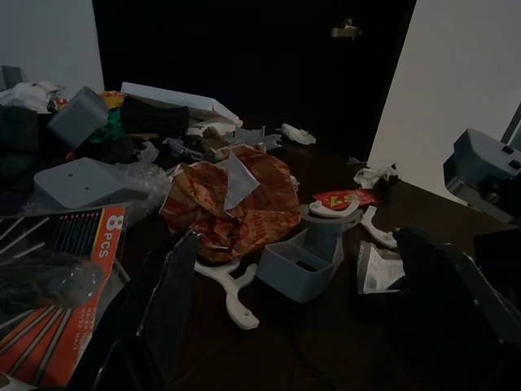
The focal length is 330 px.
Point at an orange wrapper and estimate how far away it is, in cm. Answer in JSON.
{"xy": [266, 215], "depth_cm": 31.1}
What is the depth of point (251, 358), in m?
0.22
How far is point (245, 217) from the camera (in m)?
0.30
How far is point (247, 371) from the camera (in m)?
0.21
